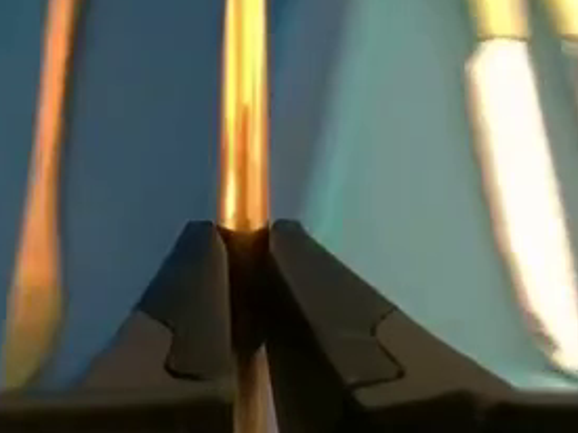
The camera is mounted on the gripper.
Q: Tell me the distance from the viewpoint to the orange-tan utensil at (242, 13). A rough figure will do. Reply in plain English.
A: Looks like 108 mm.
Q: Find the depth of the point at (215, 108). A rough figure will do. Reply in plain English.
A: Estimated at 237 mm.
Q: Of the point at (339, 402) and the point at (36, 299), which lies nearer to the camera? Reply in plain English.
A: Looks like the point at (339, 402).
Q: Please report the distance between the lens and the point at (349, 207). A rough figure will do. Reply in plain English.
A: Somewhere near 232 mm.
